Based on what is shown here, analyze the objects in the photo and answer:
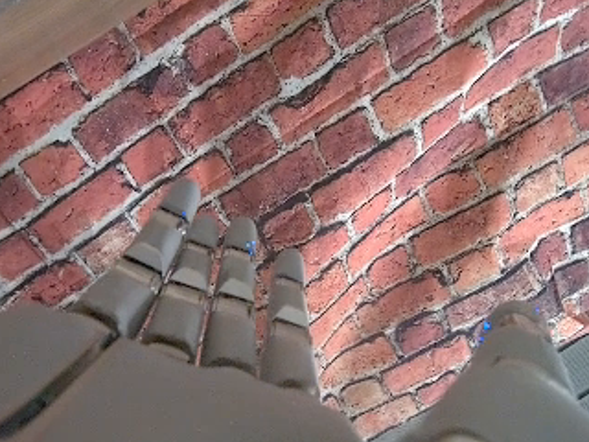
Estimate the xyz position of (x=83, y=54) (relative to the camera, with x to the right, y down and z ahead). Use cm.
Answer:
(-31.0, -22.1, 61.0)

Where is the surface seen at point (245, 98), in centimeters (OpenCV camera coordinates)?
(-8.0, -17.4, 66.9)

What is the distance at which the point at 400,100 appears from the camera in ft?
2.233

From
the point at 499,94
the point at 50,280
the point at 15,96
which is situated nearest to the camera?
the point at 15,96

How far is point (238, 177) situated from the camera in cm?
70.0

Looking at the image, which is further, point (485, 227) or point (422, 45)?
point (485, 227)

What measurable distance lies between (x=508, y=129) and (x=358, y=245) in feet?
1.048

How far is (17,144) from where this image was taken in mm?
598

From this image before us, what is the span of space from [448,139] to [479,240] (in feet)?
0.582

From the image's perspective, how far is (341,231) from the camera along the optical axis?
71.7 centimetres

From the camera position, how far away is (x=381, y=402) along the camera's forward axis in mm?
850

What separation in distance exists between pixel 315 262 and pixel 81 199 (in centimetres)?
39.8

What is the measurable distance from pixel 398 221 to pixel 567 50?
0.373 meters

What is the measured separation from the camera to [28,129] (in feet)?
1.956

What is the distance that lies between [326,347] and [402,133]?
0.393 m

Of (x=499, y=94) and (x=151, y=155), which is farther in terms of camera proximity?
(x=499, y=94)

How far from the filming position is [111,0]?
0.492 metres

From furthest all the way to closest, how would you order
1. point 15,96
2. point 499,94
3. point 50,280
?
point 499,94, point 50,280, point 15,96

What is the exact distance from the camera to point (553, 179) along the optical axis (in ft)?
2.576

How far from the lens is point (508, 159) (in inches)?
30.19

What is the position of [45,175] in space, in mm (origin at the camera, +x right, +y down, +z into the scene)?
(-386, -62, 618)

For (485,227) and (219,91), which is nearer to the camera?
(219,91)

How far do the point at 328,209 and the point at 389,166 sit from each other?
0.117 m
